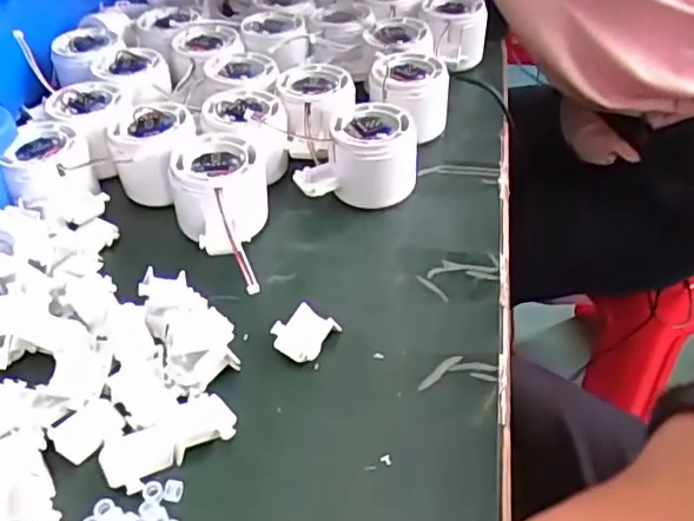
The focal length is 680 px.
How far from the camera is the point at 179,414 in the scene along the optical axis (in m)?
0.328

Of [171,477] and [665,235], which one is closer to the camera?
[171,477]

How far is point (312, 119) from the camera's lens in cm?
48.0

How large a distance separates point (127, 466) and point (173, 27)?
375 mm

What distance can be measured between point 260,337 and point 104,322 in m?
0.086

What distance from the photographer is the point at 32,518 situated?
0.945 feet

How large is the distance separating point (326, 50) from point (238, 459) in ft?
1.194

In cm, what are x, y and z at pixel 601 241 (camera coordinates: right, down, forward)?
(28.9, -2.2, 77.0)

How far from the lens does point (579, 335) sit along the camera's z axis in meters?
1.524

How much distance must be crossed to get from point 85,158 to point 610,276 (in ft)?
2.083

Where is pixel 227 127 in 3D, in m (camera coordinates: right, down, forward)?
(-0.077, -0.086, 0.441)

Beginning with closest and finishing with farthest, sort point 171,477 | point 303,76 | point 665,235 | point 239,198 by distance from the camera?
point 171,477
point 239,198
point 303,76
point 665,235

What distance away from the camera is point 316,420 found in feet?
1.100

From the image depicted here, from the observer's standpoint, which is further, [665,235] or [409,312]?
[665,235]

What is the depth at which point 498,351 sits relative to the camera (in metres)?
0.359

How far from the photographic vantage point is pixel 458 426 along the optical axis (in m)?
0.329

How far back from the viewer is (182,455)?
315 millimetres

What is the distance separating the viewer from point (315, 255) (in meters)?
0.421

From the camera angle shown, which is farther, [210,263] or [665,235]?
[665,235]

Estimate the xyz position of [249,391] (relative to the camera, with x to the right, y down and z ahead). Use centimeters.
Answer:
(-5.0, 6.7, 34.5)

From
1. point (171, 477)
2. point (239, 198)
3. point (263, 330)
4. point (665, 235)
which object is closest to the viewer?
point (171, 477)

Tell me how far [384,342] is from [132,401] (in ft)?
0.438

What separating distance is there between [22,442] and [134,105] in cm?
25.5
